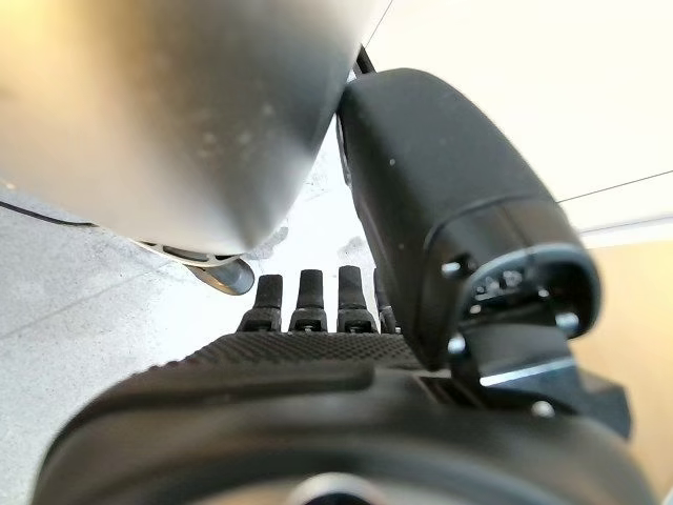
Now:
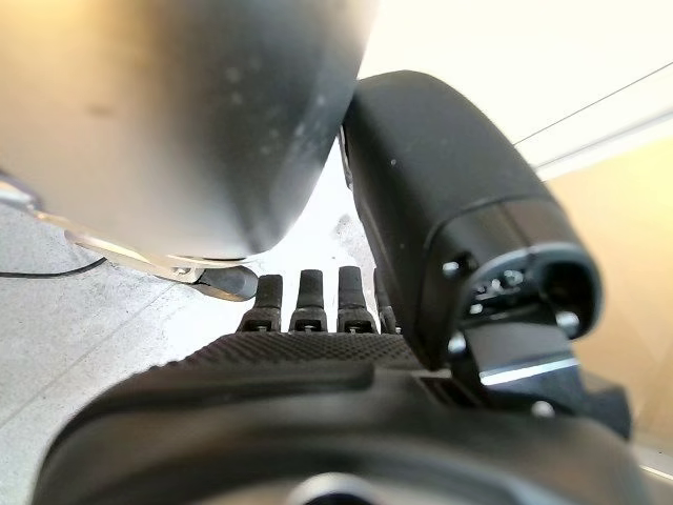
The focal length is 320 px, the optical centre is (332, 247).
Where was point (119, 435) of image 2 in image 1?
on the gripper
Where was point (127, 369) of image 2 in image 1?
[105, 332]
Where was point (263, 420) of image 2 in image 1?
on the gripper
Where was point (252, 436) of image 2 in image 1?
on the gripper
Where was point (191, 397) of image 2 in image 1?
on the gripper
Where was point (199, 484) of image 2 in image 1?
on the gripper
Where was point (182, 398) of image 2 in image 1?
on the gripper
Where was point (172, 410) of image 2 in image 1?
on the gripper
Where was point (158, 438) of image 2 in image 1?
on the gripper
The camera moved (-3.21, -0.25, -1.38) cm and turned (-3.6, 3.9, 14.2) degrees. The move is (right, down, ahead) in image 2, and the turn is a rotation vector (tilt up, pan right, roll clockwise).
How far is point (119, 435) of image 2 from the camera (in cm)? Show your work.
In image 1: it moves with the camera, so can't triangulate
Depth by eye ≈ 4.8 cm
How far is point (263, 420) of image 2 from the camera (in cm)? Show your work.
In image 1: it moves with the camera, so can't triangulate
Depth by eye ≈ 4.7 cm
